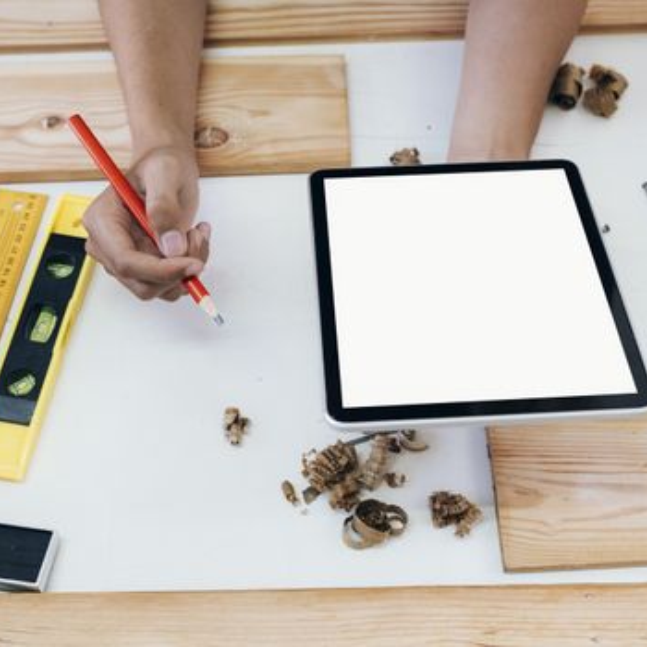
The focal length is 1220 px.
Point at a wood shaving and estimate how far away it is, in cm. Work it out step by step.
Position in the image: (374, 524)
Opposite edges: (342, 537), (405, 512)
Size in the image = sqrt((405 - 342)**2 + (537 - 512)**2) = 68 px
Physical size ~ 4.7 cm
Depth = focal length * physical size / size in the image = 1220 * 4.7 / 68 = 84.3 cm
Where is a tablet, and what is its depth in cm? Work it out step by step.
Position in the image: (468, 298)
Opposite edges: (317, 254), (634, 342)
Size in the image = sqrt((634 - 317)**2 + (342 - 254)**2) = 329 px
Physical size ~ 21.8 cm
Depth = focal length * physical size / size in the image = 1220 * 21.8 / 329 = 80.8 cm
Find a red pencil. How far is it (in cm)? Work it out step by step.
Position in the image: (135, 207)
Opposite edges: (71, 117), (220, 324)
Size in the image = sqrt((220 - 71)**2 + (324 - 117)**2) = 255 px
Physical size ~ 18.9 cm
Depth = focal length * physical size / size in the image = 1220 * 18.9 / 255 = 90.4 cm
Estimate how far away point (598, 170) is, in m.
1.048
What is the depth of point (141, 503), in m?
0.879
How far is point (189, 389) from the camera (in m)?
0.929
